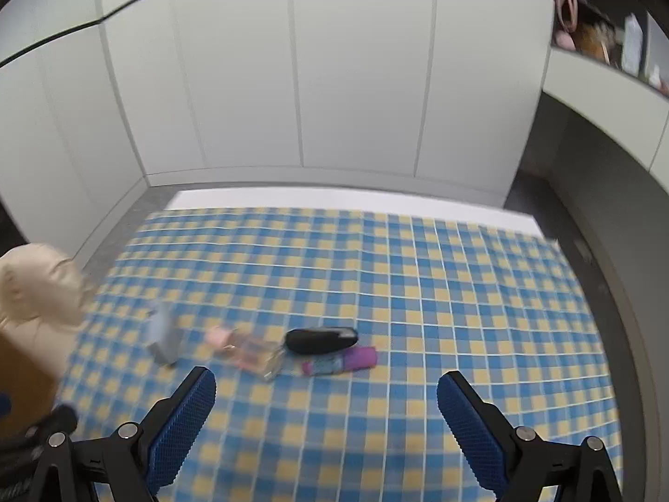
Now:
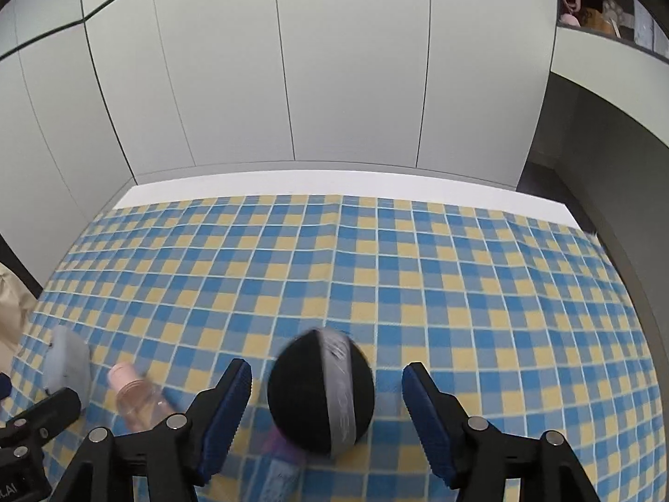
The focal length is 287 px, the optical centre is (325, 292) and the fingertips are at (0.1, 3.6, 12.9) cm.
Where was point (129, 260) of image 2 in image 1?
[200, 252]
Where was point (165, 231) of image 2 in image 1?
[228, 231]
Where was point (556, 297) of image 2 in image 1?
[518, 306]
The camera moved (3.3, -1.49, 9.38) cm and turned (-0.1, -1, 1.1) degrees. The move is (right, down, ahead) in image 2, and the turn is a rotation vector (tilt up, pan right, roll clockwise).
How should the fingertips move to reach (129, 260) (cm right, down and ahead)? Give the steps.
In image 1: (200, 252)
Lens distortion: too large to triangulate
Estimated depth ~ 20.1 cm
Right of the camera ~ -16.6 cm
Down from the camera ~ -2.7 cm
Offset = (right, down, depth) - fingertips = (-16.6, -2.7, 20.1) - (0.1, 3.6, 12.9) = (-16.7, -6.3, 7.2) cm
Between the fingers? no
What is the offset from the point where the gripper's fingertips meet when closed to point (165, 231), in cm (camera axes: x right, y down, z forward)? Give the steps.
In image 1: (228, 231)
Lens distortion: too large to triangulate
Estimated depth ~ 21.9 cm
Right of the camera ~ -13.9 cm
Down from the camera ~ -5.3 cm
Offset = (right, down, depth) - fingertips = (-13.9, -5.3, 21.9) - (0.1, 3.6, 12.9) = (-14.0, -8.9, 9.0) cm
Between the fingers? no
